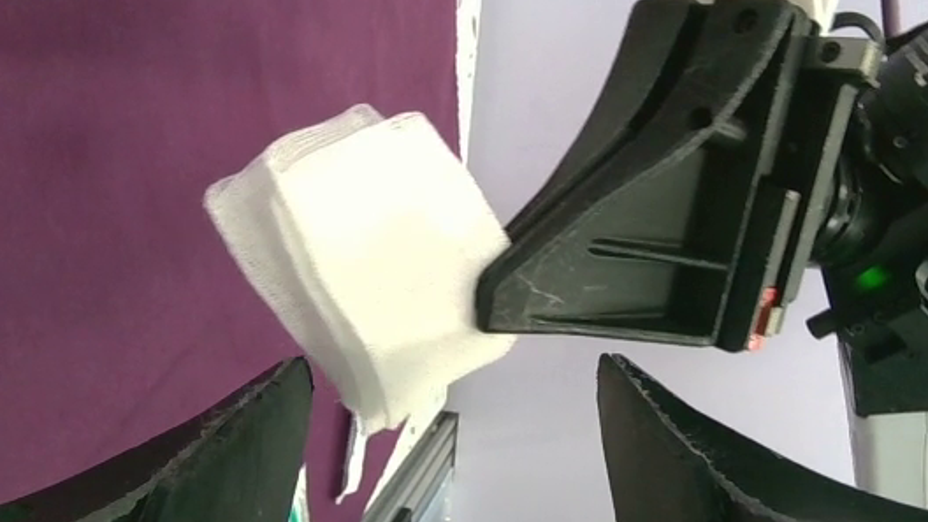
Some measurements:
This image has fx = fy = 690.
width of the cloth at <359, 225> (cm):
5.3
